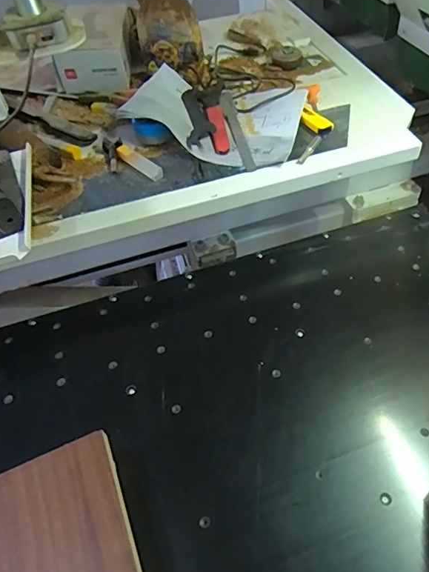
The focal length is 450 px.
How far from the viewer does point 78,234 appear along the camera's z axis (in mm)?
659

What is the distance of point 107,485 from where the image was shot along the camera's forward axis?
470 mm

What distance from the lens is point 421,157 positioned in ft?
3.670

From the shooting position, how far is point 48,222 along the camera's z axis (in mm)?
672

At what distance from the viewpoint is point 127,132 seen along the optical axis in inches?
32.56

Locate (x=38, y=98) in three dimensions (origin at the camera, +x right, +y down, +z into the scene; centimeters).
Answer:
(-34.3, -37.0, 91.0)

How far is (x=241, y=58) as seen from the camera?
956 millimetres

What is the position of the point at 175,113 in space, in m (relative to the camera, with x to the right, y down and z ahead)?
(-0.064, -0.296, 0.769)

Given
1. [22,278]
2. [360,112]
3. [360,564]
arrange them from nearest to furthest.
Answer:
[360,564]
[360,112]
[22,278]

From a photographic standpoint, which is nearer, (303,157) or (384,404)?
(384,404)

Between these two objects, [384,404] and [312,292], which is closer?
[384,404]

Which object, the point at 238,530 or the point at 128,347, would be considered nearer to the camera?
the point at 238,530

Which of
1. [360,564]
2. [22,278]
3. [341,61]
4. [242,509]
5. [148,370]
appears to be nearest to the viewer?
[360,564]

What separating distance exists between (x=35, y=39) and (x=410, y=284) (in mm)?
633

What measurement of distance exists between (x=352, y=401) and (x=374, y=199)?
27.94 inches

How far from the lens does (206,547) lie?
502 mm

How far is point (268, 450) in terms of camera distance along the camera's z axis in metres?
0.557

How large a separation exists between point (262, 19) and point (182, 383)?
89.2 centimetres

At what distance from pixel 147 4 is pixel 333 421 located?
739 millimetres

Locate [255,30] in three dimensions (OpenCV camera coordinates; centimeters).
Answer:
(9.5, -58.8, 101.0)

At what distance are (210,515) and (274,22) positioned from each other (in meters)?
1.036

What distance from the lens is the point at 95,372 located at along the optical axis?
662mm

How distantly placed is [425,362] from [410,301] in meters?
0.105
